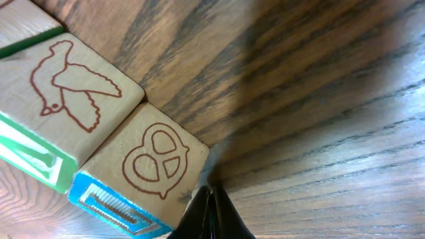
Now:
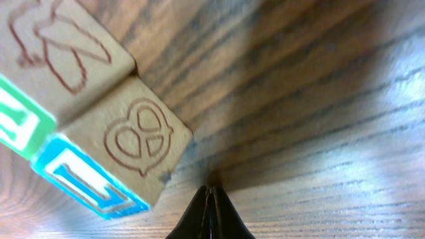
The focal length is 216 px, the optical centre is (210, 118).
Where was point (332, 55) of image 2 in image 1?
[325, 106]
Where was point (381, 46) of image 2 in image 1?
[368, 101]
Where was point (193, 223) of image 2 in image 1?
on the gripper
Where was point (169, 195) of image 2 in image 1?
hidden
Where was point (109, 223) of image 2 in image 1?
hidden
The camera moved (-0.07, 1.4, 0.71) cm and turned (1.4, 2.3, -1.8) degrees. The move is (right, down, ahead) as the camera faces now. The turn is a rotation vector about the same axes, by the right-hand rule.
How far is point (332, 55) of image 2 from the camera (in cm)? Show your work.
Match in image 1: (325, 106)
Lens distortion: small
With the camera's turn undone = (325, 106) rotated by (-1.4, -2.3, 1.8) degrees = (314, 115)
Disparity in y = 115 - 55 = 60 px
Pixels from centre = 115 - 118 = -3 px
Depth = (focal length * move down - pixels from centre * move ahead) / disparity = (216 * 1.4 - (-3) * 0.71) / 60 = (302.4 - (-2.13)) / 60 = 304.53 / 60 = 5.1 cm
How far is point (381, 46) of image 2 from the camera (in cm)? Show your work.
Match in image 1: (368, 101)
Lens distortion: small
With the camera's turn undone = (368, 101) rotated by (-1.4, -2.3, 1.8) degrees = (355, 111)
Disparity in y = 111 - 46 = 65 px
Pixels from centre = 111 - 118 = -7 px
Depth = (focal length * move down - pixels from centre * move ahead) / disparity = (216 * 1.4 - (-7) * 0.71) / 65 = (302.4 - (-4.97)) / 65 = 307.37 / 65 = 4.7 cm
